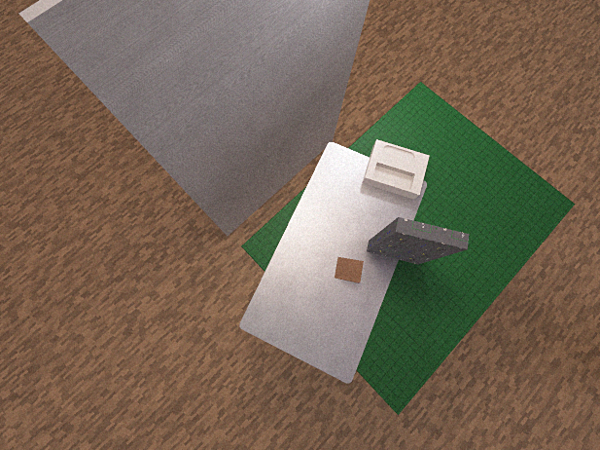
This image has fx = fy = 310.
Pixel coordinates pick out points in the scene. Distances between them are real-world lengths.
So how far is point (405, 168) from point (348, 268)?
32.0 centimetres
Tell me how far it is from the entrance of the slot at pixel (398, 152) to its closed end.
0.6 centimetres
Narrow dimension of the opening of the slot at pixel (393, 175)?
5.1 centimetres
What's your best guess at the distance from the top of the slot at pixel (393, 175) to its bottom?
2.1 centimetres
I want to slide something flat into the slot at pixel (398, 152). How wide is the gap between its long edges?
2.8 centimetres
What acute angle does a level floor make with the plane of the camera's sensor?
14 degrees
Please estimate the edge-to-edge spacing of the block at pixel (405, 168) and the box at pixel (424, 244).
14.8 centimetres
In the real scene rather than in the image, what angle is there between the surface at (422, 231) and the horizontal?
0 degrees
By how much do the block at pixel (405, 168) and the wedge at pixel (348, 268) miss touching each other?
21.9 centimetres
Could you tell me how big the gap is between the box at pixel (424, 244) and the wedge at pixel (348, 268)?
3.1 centimetres
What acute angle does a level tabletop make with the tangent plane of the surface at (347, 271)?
17 degrees
